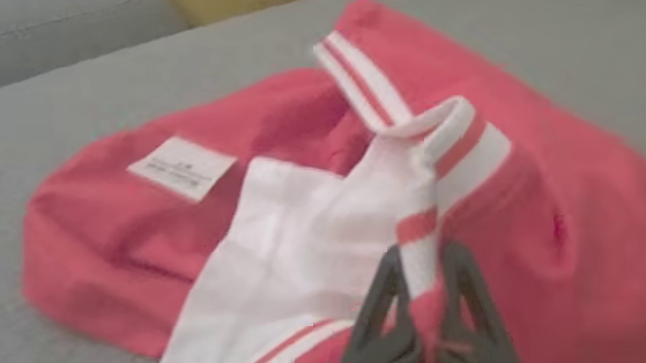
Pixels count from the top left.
> What distance separates the spot at (249, 264) from the garment @ (609, 257)?
Just about 10.5 cm.
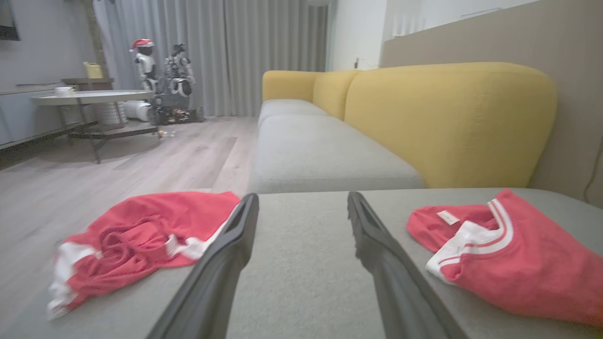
> What distance separates the spot at (187, 148) from the yellow backrest @ (447, 122)?
Just about 195.6 cm.
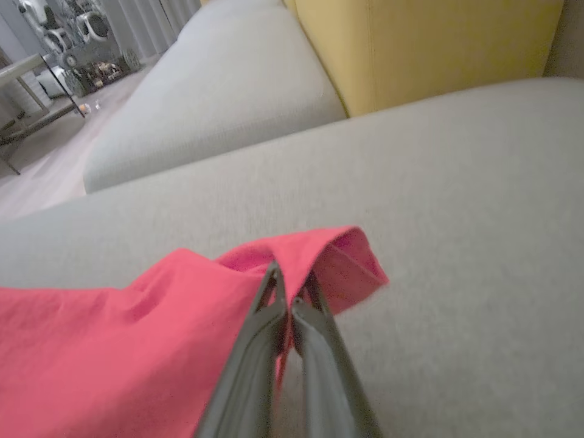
> What distance separates the red cloth @ (80, 340) from the spot at (157, 172)?
Just about 47.9 cm.
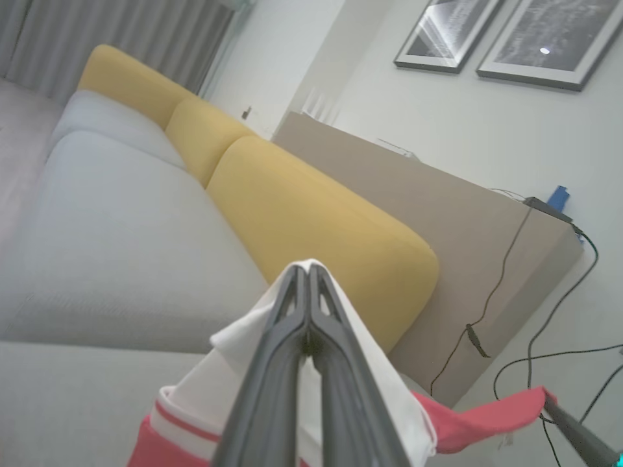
> What distance separates the spot at (608, 294) from the spot at (460, 73)?
Just about 108.5 cm.
